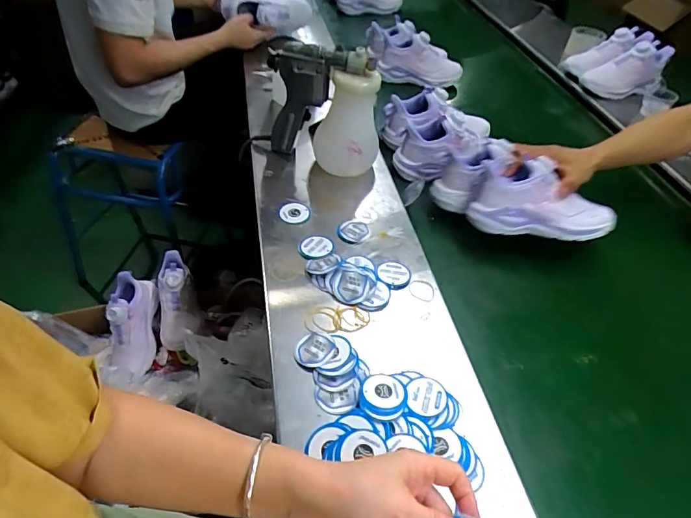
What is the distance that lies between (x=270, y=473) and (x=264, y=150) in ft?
1.81

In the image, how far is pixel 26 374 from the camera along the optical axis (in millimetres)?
278

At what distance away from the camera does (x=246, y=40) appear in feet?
3.04

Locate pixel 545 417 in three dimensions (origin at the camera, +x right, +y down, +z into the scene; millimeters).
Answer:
(234, 186, 520)

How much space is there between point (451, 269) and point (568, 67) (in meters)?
0.66

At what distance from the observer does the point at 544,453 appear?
0.49 metres

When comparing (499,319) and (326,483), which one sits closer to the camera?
(326,483)

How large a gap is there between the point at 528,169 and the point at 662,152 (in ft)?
0.83

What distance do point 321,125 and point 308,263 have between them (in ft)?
0.89

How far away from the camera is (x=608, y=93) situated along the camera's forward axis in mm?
974

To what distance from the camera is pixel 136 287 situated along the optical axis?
0.93m

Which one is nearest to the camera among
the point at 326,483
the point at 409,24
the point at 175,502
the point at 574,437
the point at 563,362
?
the point at 326,483

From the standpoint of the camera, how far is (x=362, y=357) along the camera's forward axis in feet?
1.69

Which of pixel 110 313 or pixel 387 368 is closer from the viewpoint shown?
pixel 387 368

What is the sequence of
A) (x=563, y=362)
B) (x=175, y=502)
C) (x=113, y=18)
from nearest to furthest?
(x=175, y=502) < (x=563, y=362) < (x=113, y=18)

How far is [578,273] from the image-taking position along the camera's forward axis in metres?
0.64

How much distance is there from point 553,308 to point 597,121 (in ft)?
1.92

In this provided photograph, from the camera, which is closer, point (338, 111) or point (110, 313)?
point (338, 111)

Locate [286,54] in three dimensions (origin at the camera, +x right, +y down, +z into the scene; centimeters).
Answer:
(-8.2, -28.6, 62.2)

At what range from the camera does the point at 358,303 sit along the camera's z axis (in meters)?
0.57

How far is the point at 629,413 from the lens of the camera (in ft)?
1.73

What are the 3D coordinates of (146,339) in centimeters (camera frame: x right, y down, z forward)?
(-40.7, 16.5, 90.9)

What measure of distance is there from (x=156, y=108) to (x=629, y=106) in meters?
1.05
